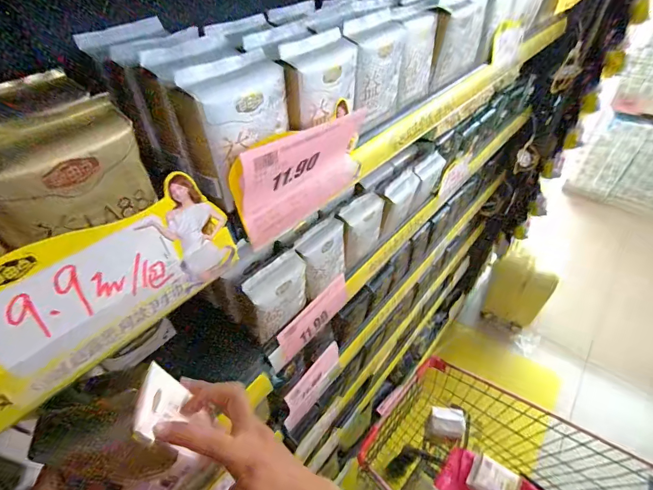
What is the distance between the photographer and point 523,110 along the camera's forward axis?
0.999 m

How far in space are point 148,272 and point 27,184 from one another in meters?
0.097

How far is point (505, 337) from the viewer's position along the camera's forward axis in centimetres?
168.3

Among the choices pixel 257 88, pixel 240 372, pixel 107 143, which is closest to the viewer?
pixel 107 143

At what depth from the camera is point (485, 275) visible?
65.56 inches

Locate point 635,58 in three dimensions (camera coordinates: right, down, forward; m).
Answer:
(1.677, -1.015, 1.842)

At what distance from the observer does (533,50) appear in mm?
792

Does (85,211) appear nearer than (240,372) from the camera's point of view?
Yes

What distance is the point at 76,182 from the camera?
208mm

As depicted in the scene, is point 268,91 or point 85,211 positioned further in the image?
point 268,91

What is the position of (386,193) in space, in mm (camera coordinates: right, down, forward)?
(100, -86, 570)

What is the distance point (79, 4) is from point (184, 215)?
26.4 centimetres

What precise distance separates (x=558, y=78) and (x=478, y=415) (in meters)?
0.934

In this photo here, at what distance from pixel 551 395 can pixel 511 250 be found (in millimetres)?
698

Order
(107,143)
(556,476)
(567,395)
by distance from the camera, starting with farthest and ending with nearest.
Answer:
(567,395) → (556,476) → (107,143)

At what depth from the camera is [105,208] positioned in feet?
0.742

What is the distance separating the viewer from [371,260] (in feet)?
2.075

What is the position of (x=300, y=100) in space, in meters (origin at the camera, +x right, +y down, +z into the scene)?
(-0.024, -0.134, 0.318)

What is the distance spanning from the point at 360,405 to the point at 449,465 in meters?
0.302

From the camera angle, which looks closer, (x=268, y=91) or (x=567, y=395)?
(x=268, y=91)

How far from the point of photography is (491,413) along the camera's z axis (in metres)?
0.916

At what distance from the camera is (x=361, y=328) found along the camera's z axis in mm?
774

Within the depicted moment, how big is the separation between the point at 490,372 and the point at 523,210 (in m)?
0.859
